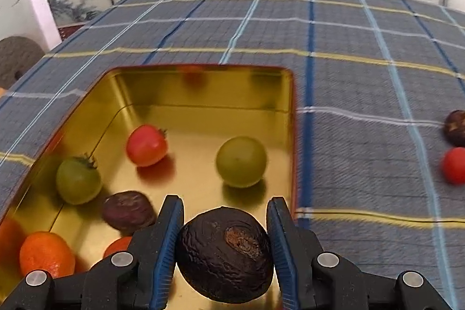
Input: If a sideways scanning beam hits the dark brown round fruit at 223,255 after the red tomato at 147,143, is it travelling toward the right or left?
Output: right
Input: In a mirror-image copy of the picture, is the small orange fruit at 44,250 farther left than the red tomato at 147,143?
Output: no
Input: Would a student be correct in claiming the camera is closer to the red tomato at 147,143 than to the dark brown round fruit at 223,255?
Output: no
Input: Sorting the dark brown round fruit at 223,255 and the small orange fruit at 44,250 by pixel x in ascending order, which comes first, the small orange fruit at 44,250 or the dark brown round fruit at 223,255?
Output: the small orange fruit
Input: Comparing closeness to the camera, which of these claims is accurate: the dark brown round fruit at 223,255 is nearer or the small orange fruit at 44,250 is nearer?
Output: the dark brown round fruit is nearer
